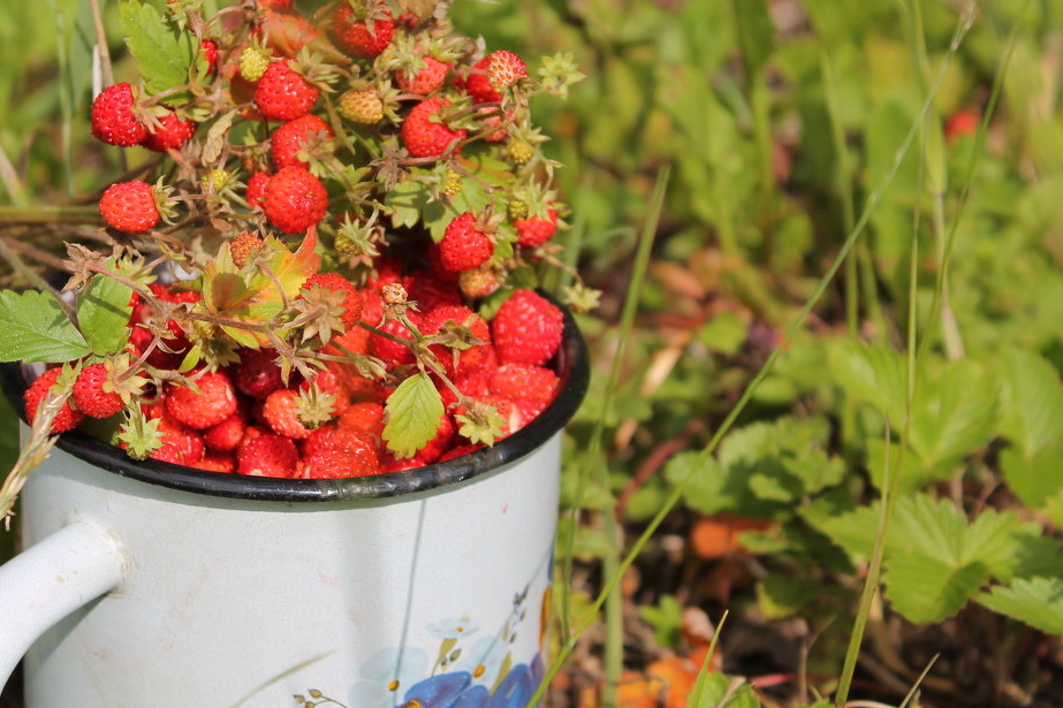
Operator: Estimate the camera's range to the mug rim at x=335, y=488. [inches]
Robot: Around 11.7 inches
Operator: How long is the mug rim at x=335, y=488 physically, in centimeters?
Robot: Around 8.3 centimeters
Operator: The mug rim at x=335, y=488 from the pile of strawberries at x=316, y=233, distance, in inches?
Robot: Around 1.8 inches
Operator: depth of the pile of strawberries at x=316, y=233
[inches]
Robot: Around 12.6 inches
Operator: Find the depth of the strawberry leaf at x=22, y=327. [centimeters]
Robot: Around 31.4 centimeters
